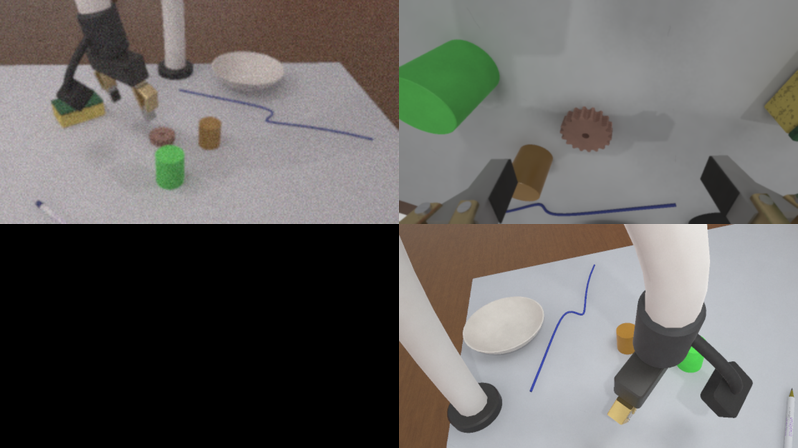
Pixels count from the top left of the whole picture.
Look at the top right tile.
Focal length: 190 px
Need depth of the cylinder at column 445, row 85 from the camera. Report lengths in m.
0.115

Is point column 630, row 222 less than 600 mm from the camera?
yes

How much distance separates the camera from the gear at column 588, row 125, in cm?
17.1

